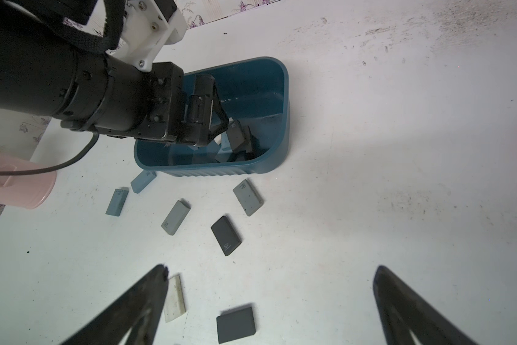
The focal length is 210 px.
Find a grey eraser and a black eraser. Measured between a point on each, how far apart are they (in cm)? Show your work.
Grey eraser: at (179, 211), depth: about 32.4 cm
Black eraser: at (222, 229), depth: about 28.9 cm
Gap across the image: about 7.6 cm
Depth gap = 32.4 - 28.9 = 3.5 cm
Straight-line distance = sqrt(gap across the image^2 + depth gap^2) = sqrt(7.6^2 + 3.5^2) = 8.4 cm
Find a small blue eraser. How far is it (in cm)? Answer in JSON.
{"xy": [118, 199], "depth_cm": 37.2}
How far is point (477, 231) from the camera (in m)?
0.212
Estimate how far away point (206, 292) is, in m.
0.273
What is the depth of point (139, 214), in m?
0.357
